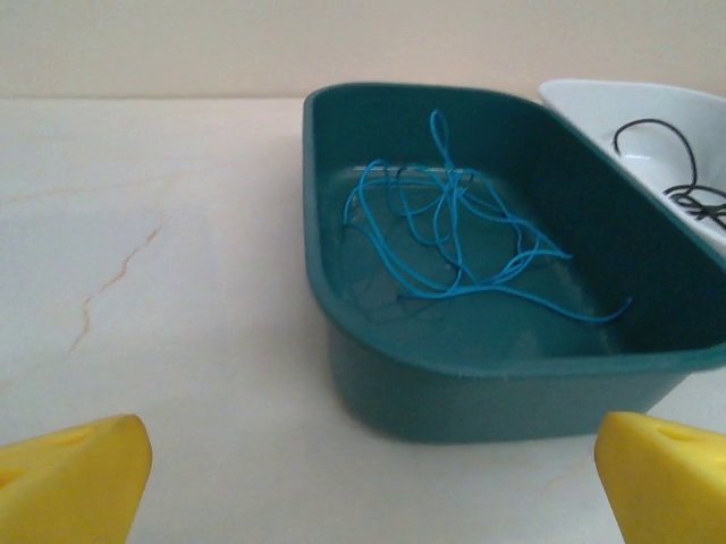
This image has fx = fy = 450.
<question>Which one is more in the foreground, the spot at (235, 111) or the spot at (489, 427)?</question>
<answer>the spot at (489, 427)</answer>
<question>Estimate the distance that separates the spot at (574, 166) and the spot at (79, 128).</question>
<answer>approx. 37.2 cm</answer>
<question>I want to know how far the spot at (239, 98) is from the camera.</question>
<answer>approx. 43.6 cm</answer>
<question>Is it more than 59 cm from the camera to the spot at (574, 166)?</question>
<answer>no</answer>
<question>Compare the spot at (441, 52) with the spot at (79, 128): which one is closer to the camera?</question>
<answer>the spot at (79, 128)</answer>
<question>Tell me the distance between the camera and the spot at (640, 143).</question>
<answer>approx. 38.3 cm</answer>
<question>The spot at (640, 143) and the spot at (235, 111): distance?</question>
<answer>approx. 36.1 cm</answer>
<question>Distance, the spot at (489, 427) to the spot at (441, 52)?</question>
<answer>approx. 41.9 cm</answer>
